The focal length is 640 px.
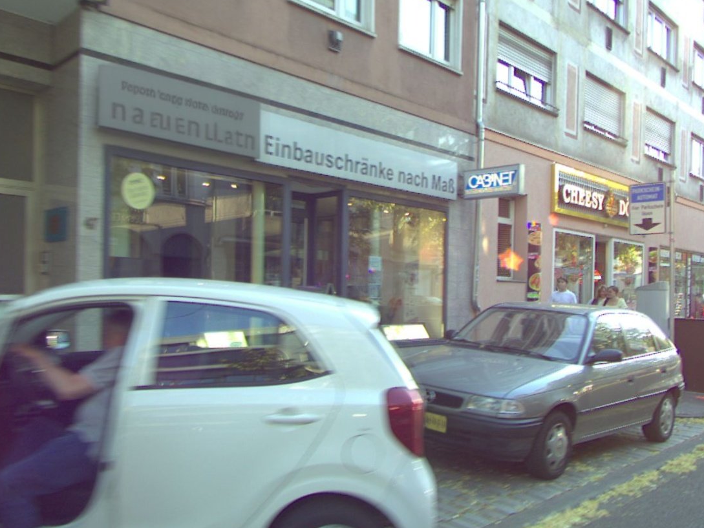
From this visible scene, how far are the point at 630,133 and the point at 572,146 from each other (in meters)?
3.69

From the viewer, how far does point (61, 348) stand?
3933 millimetres

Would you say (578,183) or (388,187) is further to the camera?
(578,183)

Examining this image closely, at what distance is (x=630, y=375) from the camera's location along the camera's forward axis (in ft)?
21.3

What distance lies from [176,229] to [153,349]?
27466mm

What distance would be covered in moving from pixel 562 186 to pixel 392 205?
15.4ft

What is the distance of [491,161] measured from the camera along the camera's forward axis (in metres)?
12.9

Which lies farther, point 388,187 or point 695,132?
point 695,132

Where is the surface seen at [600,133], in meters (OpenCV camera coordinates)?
(5.92, -3.03, 16.86)

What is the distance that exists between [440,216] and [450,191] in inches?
23.0

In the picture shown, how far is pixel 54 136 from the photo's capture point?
6880mm

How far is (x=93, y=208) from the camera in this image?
658 centimetres

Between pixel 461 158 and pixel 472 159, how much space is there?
1.27 ft

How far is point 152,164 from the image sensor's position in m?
7.82

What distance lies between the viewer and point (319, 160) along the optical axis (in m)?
8.93

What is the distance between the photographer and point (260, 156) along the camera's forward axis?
26.8ft

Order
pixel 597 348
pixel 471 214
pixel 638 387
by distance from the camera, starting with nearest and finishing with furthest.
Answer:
pixel 638 387
pixel 597 348
pixel 471 214

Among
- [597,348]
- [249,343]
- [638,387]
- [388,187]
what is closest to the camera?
[249,343]

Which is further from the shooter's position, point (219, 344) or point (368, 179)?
point (368, 179)

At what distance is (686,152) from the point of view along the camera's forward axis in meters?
21.8

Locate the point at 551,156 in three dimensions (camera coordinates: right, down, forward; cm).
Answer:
(422, -221, 1480)

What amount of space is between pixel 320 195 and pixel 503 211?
5619mm

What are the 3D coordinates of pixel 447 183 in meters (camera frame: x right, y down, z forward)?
(1.57, -1.31, 11.40)
